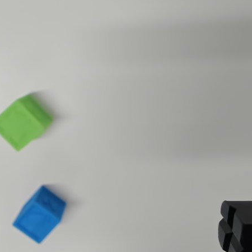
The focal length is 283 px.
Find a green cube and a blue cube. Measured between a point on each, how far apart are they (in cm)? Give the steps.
Green cube: at (22, 123), depth ≈ 39.8 cm
Blue cube: at (39, 213), depth ≈ 43.3 cm
Offset in the image plane ≈ 13.9 cm
Depth offset = 43.3 - 39.8 = 3.5 cm
Distance = √(offset in the image plane² + depth offset²) = √(13.9² + 3.5²) = 14.3 cm
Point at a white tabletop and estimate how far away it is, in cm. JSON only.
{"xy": [171, 108], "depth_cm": 44.1}
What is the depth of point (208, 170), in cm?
46.8
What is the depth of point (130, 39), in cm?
41.4
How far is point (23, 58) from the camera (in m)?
0.423
